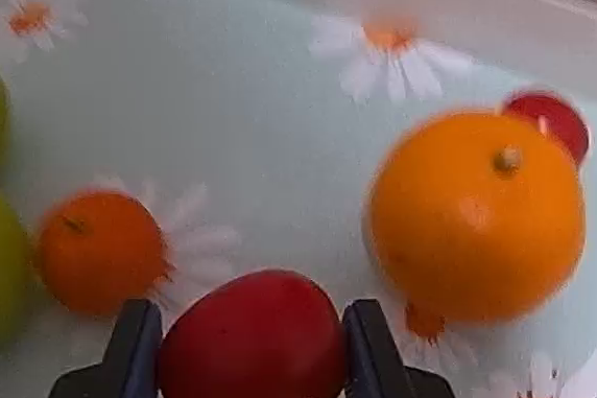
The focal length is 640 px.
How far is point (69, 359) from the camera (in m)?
0.175
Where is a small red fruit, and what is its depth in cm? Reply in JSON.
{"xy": [249, 352], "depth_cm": 10.3}
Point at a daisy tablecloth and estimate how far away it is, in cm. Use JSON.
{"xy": [223, 73], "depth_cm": 23.7}
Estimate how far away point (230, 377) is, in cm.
10.2
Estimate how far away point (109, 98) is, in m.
0.234
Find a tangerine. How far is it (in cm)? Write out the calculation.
Location: (99, 250)
Edges: (43, 281), (155, 221)
Size in the image = sqrt((155 - 43)^2 + (281 - 221)^2) = 127 px
True size ≈ 3.5 cm
Distance from the camera = focal length * true size / size in the image = 640 * 3.5 / 127 = 17.6 cm
